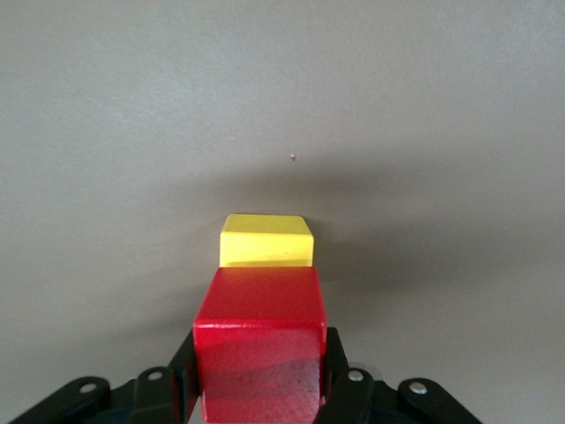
what depth is the surface at column 493, row 297 at
Use mm. 256 mm
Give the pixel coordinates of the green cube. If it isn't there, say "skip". skip
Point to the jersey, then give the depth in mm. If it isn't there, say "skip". skip
What is the true 3D distance from the yellow cube at column 266, row 239 to the surface at column 474, row 33? Use mm. If it isn't there, say "skip". 186 mm
